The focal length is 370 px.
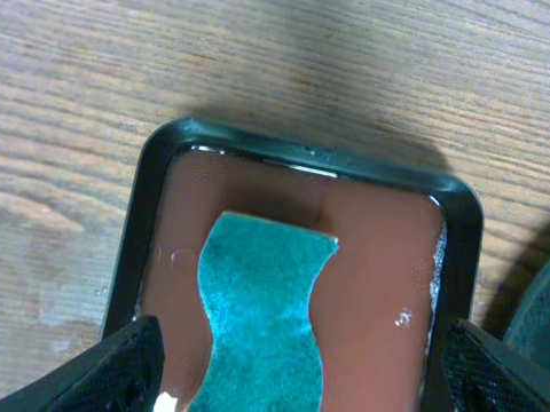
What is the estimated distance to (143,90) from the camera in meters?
0.24

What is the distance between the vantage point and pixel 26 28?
0.773 ft

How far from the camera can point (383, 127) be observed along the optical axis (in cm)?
24.6

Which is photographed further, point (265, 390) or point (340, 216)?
point (340, 216)

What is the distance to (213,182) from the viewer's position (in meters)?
0.23

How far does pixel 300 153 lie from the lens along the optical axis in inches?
8.33

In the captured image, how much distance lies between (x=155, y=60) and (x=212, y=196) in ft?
0.31

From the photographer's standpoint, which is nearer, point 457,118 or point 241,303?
point 241,303

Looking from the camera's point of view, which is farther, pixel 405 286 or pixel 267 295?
pixel 405 286

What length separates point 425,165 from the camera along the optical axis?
0.25 m

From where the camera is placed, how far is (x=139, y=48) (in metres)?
0.24

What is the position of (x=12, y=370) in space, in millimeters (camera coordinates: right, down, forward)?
(-146, 92, 217)

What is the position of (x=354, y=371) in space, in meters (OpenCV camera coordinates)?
(0.049, 0.102, 0.224)

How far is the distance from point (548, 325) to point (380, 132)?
0.565 ft

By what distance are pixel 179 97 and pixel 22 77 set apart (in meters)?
0.09

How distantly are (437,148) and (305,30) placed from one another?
120 millimetres

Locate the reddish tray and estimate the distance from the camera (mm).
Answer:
(313, 155), 210 mm

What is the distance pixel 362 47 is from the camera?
0.25 metres

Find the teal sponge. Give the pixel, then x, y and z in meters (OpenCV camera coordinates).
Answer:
(261,303), at (-0.007, 0.052, 0.199)
